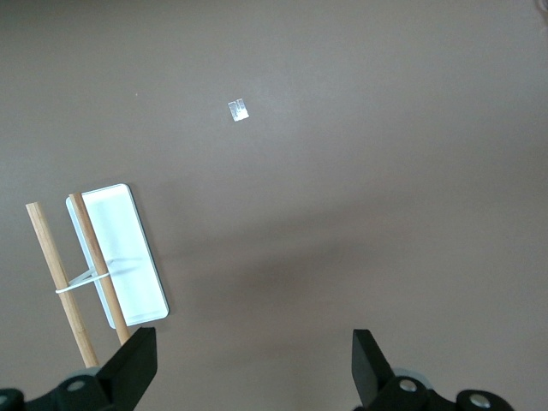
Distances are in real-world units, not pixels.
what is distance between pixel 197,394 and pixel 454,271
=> 51.4 cm.
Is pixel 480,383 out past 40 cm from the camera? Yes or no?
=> Yes.
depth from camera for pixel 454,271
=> 57.2 cm.
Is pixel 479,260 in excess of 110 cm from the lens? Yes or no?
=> No.
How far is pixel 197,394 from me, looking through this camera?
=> 60.9 cm.
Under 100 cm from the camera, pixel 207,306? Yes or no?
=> Yes.
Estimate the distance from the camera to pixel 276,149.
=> 53.6 cm.
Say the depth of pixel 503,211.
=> 55.6 cm.
